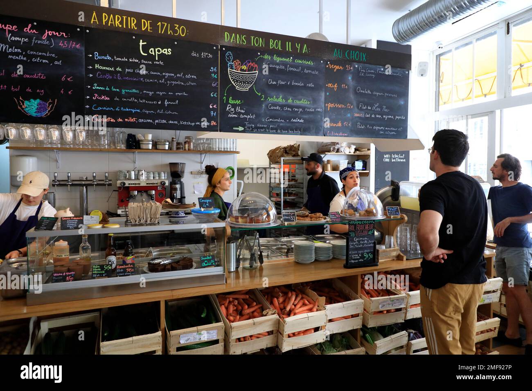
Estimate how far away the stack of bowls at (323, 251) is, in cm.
284.8
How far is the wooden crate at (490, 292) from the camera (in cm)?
304.1
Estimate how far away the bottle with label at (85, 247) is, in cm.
217.0
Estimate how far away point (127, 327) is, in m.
1.97
